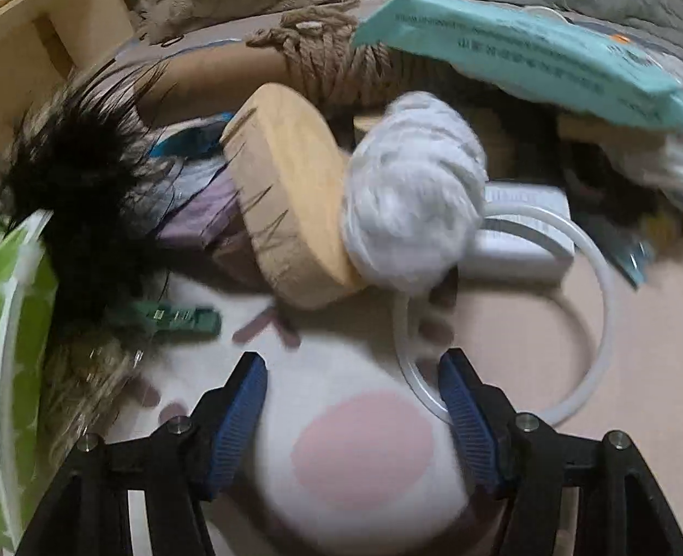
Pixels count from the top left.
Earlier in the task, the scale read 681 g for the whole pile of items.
### Tell me the distance from the camera to the box at pixel 528,237. Roughly is fine.
About 11 centimetres.

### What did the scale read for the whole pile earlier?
The scale read 681 g.

### need distance point 497,42 to the white woolly ball at pixel 410,193
Roughly is fine.
About 7 centimetres.

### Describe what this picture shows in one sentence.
A two-fingered gripper is over a pale, pink-patterned surface cluttered with a wooden piece, a bundle of white yarn, a pale ring, packets, rope and a dark tuft.

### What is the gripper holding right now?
Nothing that can be seen.

### How far is the point at pixel 178,320 from where the picture was taken? Roughly is fine.
About 13 centimetres.

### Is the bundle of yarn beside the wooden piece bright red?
No, it is white.

